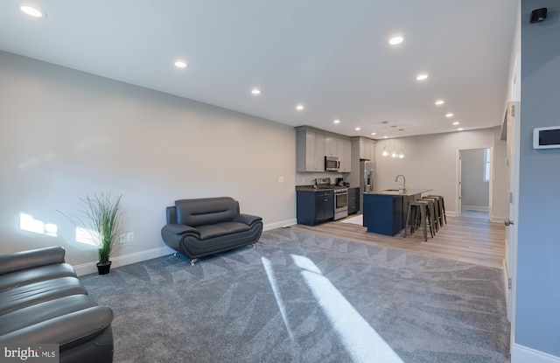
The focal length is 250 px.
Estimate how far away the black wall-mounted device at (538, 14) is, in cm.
162.1
